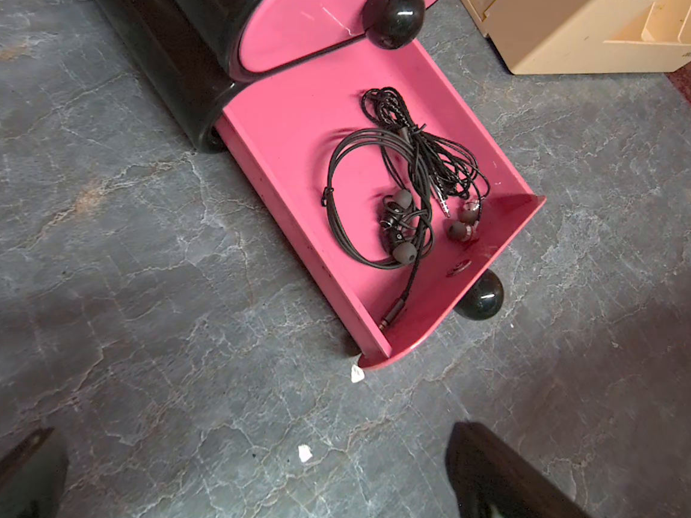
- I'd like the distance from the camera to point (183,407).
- 7.2 in
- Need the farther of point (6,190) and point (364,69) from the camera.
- point (364,69)
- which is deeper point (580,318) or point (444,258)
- point (580,318)
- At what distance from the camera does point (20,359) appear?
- 6.1 in
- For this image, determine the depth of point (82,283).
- 6.9 in
